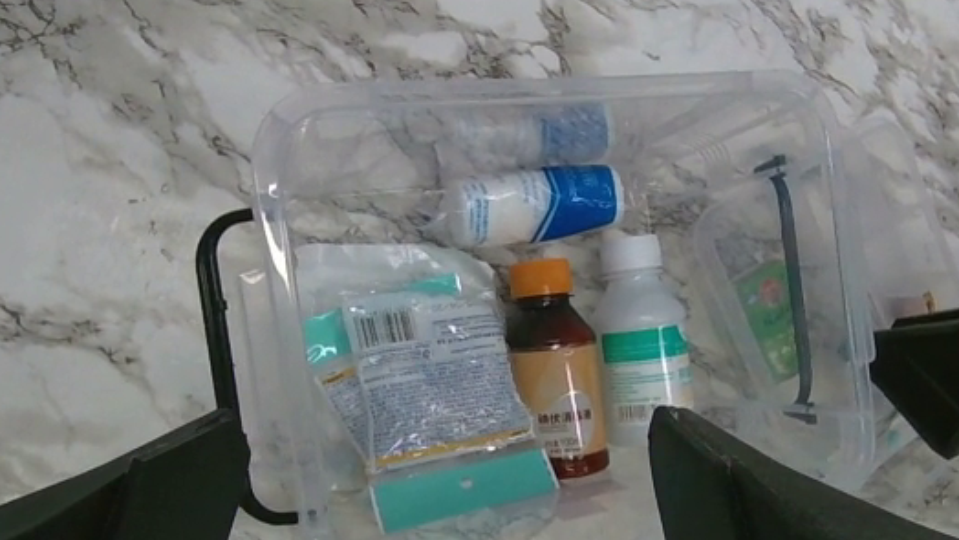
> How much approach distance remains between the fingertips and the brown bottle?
~10.9 cm
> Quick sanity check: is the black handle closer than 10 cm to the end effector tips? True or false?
false
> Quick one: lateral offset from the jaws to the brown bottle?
right: 3.9 cm
